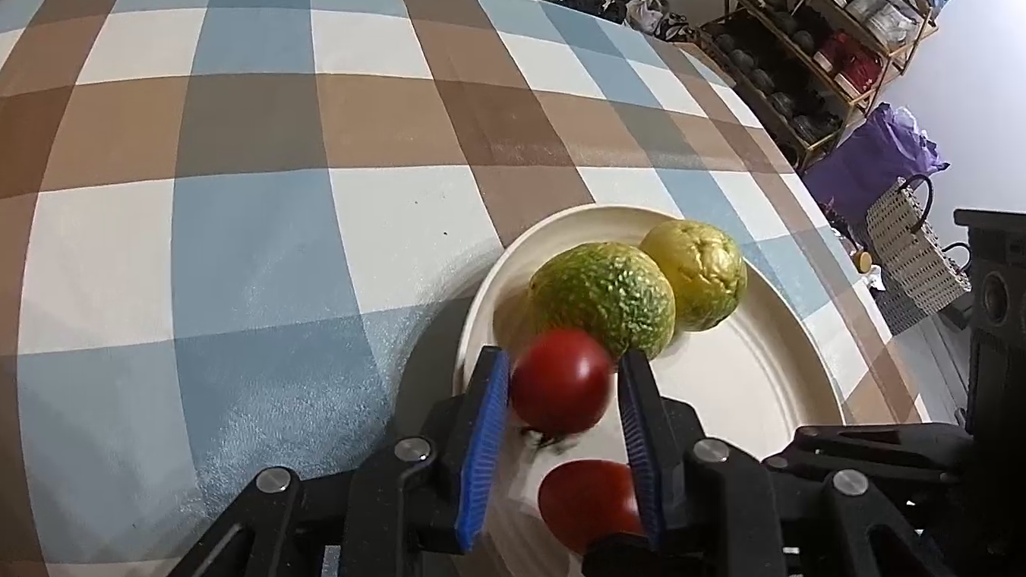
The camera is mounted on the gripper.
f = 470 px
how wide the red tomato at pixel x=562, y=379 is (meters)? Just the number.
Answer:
0.027
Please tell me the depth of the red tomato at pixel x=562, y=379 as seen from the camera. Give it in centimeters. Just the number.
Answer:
11.9
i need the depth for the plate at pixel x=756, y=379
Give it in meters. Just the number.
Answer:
0.217
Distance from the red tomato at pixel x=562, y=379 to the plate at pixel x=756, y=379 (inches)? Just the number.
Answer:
5.6
